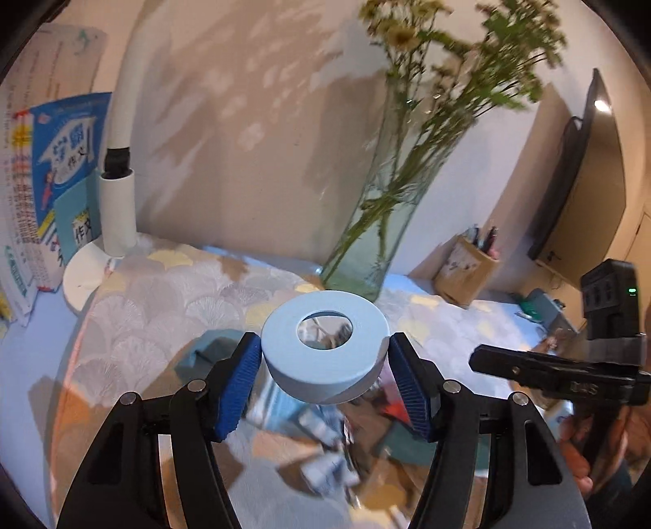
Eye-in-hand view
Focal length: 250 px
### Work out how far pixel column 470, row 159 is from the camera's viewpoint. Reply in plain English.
From the lens, pixel column 470, row 159 is about 337 mm away.

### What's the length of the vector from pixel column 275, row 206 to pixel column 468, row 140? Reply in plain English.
The distance of pixel column 275, row 206 from pixel column 468, row 140 is about 327 mm.

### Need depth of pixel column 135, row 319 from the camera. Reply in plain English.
Along the camera's viewing axis, pixel column 135, row 319 is 182 mm out.

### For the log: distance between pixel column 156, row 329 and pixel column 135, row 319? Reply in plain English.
The real-world distance between pixel column 156, row 329 and pixel column 135, row 319 is approximately 24 mm.

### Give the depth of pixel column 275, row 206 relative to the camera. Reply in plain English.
From where the picture was taken, pixel column 275, row 206 is about 330 mm away.

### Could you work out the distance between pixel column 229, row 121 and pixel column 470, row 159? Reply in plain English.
The Euclidean distance from pixel column 229, row 121 to pixel column 470, row 159 measures 372 mm.

